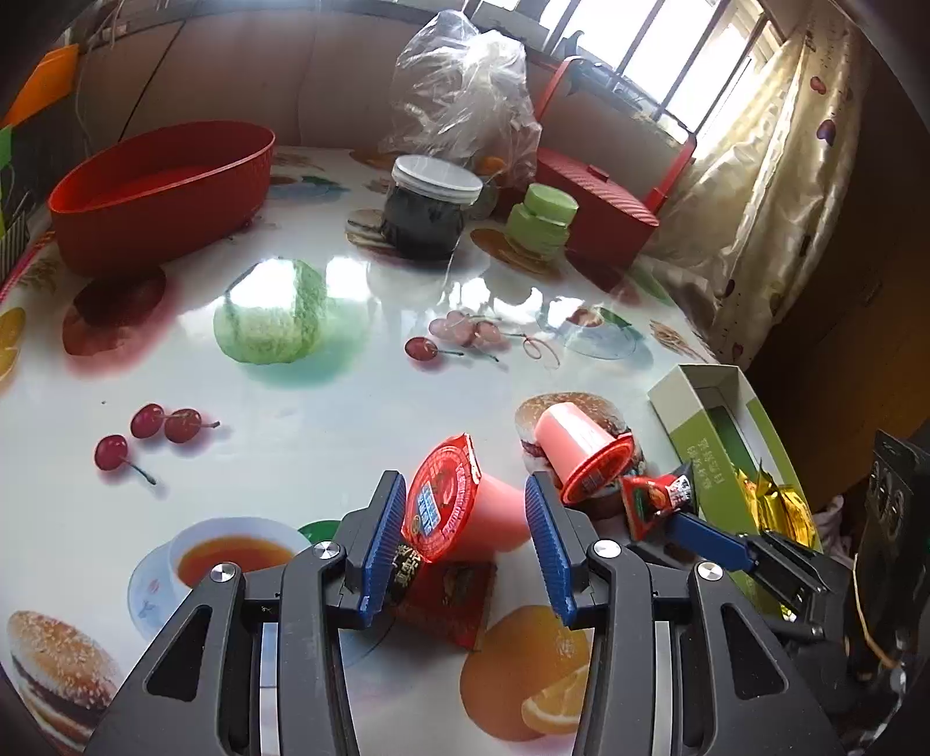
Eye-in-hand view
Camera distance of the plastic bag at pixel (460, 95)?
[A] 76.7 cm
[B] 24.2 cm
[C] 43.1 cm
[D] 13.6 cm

[B]

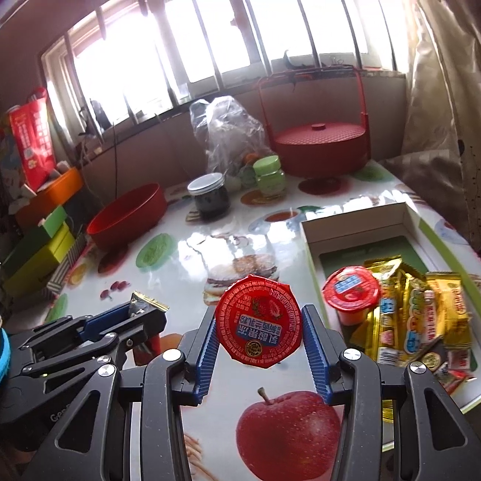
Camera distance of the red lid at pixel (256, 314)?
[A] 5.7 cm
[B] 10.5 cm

[B]

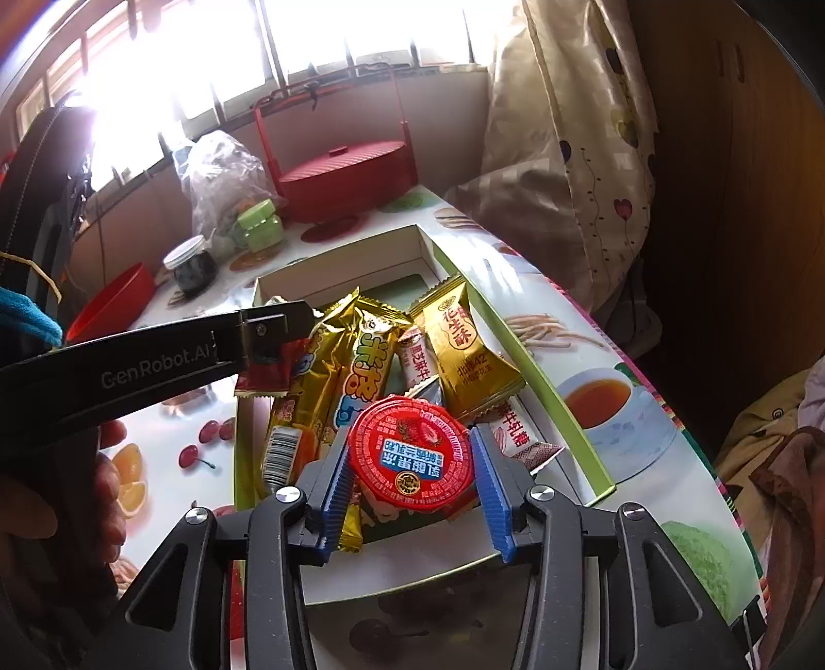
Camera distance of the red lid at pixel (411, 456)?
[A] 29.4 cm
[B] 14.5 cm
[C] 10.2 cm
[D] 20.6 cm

[C]

